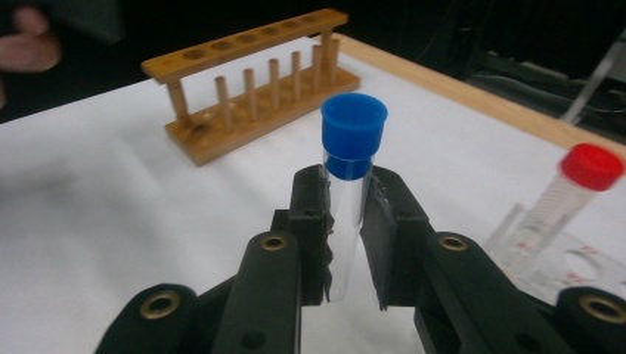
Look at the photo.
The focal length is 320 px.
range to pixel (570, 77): 70 in.
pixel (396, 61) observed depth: 21 in.
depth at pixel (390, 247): 3 in.
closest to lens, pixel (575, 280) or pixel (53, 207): Pixel (575, 280).
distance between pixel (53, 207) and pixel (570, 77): 91 in.
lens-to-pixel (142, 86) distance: 17 in.
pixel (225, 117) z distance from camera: 12 in.
